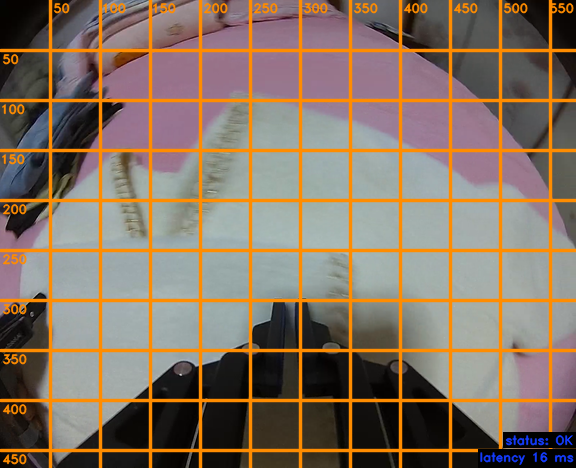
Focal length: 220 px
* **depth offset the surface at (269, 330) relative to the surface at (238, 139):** -8.7 cm.
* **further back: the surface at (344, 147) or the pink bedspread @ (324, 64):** The pink bedspread @ (324, 64).
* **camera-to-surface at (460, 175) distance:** 16.5 cm.
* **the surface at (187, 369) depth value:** 6.6 cm.
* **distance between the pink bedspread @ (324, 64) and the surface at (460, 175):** 31.2 cm.
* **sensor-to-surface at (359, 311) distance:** 12.0 cm.
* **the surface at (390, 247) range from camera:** 13.3 cm.
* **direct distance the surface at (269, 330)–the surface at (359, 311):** 5.6 cm.
